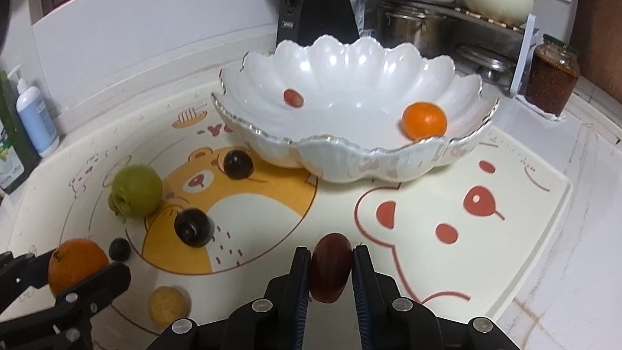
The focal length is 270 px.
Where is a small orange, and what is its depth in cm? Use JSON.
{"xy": [425, 120], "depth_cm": 24.3}
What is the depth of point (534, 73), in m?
0.357
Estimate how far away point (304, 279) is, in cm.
9.2
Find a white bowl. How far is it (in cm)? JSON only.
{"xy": [283, 68], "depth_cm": 32.9}
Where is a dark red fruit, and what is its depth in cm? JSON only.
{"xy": [331, 272], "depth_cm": 11.1}
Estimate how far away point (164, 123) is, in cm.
31.7
